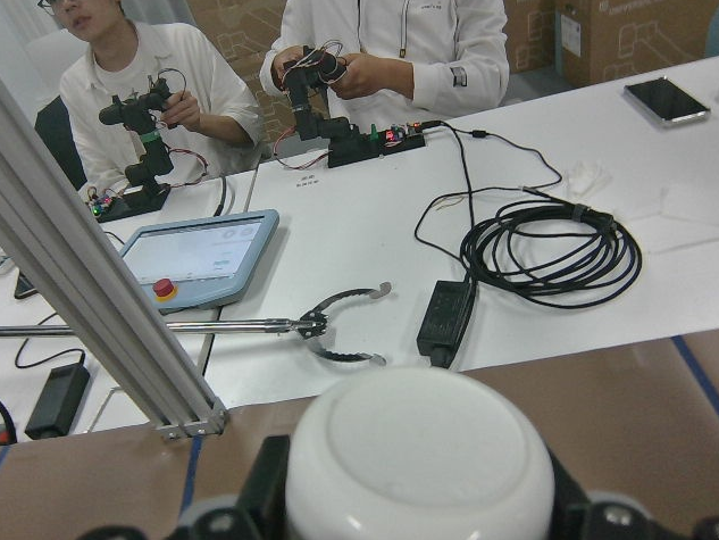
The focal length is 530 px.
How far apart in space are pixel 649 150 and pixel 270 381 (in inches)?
27.10

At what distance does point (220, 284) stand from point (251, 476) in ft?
2.29

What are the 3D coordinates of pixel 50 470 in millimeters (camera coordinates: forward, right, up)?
(558, -327, -212)

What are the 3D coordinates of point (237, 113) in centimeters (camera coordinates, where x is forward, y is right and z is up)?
(137.4, -31.6, 40.7)

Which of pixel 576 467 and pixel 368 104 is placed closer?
pixel 576 467

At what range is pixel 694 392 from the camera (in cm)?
45.3

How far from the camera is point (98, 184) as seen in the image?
1433 millimetres

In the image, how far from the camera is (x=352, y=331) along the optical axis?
709 mm

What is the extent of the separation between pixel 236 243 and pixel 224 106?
0.65 metres

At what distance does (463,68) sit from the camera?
3.958 ft

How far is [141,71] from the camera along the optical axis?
1299 mm

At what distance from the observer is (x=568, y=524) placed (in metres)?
0.11

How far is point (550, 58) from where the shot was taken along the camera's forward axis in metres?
2.73

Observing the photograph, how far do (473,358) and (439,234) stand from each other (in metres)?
0.25

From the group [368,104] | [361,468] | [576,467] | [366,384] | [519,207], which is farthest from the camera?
[368,104]

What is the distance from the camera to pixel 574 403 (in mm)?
474

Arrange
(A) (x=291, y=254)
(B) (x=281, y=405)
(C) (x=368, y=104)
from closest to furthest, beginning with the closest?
(B) (x=281, y=405) < (A) (x=291, y=254) < (C) (x=368, y=104)

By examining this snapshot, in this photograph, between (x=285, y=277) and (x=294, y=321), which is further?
(x=285, y=277)

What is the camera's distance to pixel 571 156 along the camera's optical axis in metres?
0.89

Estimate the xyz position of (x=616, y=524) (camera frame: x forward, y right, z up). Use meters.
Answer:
(0.104, 0.051, -0.050)

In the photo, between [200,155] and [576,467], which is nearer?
[576,467]

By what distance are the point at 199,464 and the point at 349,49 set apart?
1037 millimetres

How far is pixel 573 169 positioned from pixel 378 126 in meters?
0.52
